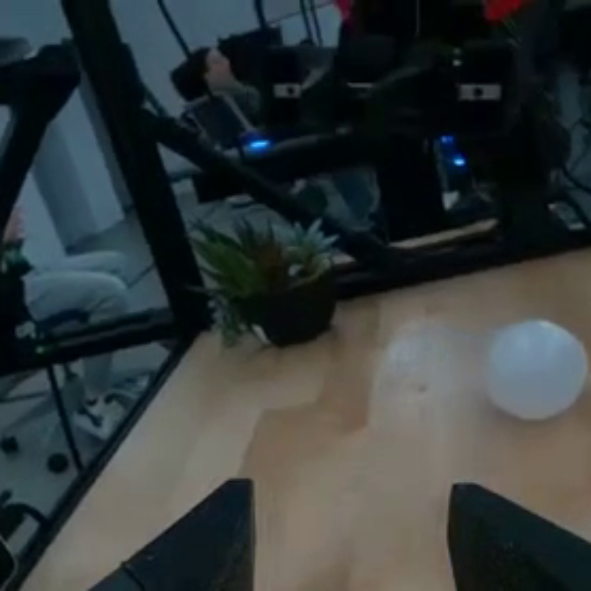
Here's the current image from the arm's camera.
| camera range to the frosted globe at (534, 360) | 16 inches |
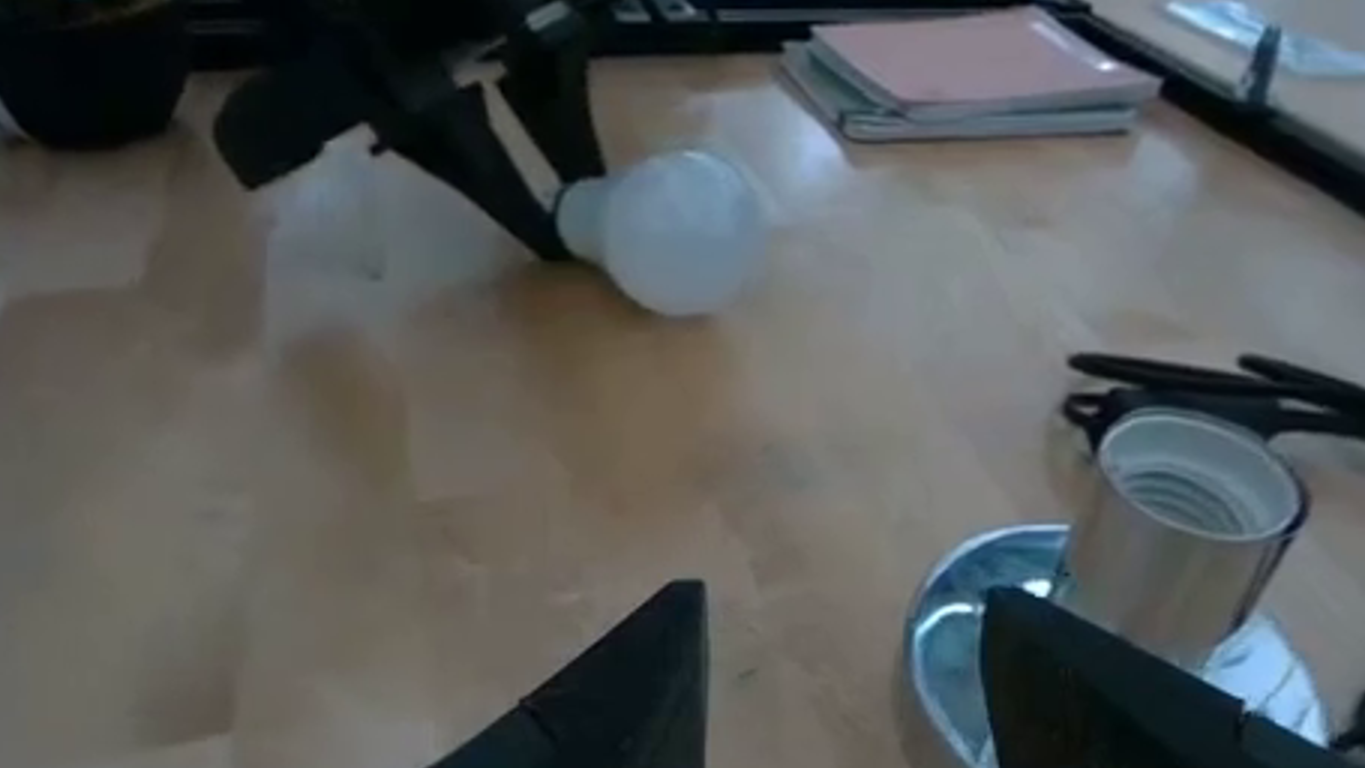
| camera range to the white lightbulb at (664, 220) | 13 inches |
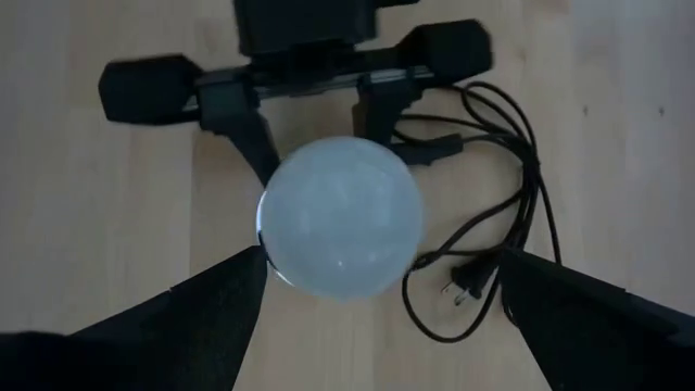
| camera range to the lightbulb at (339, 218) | 5 inches |
